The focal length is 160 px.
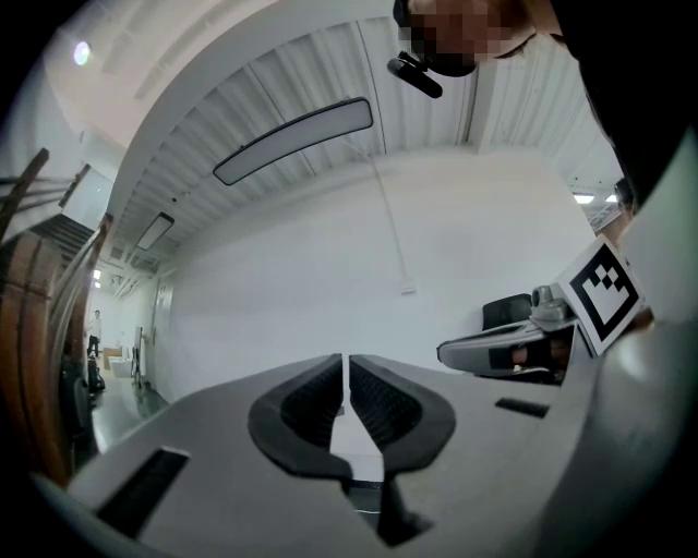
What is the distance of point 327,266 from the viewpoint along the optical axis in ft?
3.783

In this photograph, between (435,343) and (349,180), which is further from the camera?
(349,180)

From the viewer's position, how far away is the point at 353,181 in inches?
53.57

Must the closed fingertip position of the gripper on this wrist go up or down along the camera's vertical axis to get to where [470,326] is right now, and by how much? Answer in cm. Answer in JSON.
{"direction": "down", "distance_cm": 22.8}

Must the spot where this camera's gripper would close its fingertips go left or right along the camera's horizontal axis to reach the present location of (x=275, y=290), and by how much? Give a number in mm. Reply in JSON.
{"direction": "left", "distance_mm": 584}

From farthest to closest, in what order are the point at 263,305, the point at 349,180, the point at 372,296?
the point at 349,180
the point at 263,305
the point at 372,296

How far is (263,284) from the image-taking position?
4.169ft

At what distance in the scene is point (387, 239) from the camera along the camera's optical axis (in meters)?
1.092

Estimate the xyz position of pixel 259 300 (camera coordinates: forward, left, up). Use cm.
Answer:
(123.2, 73.2, -19.2)

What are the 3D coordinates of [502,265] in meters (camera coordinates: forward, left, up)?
(0.822, -0.970, 0.072)

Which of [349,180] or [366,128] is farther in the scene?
[349,180]

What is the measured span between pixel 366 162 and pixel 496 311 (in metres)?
1.588

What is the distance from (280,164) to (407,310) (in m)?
1.713

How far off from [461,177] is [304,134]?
1.247 meters

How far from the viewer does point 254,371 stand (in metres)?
1.037

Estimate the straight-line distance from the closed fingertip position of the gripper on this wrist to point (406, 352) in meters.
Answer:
0.877

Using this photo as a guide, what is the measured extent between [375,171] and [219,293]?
6.256 ft

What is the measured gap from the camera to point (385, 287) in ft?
3.260

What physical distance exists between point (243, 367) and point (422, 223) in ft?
5.656

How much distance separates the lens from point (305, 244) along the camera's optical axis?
4.176 feet

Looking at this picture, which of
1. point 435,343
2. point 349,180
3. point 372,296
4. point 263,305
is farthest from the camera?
point 349,180

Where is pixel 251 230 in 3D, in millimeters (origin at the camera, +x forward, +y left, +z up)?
(1549, 1028, 487)

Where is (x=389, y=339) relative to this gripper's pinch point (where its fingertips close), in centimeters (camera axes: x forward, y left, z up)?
(77.9, -22.3, -30.5)

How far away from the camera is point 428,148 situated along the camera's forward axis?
1.279m

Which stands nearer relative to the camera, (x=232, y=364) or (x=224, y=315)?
(x=232, y=364)

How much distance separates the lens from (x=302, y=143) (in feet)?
2.932

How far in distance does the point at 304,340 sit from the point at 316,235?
787mm
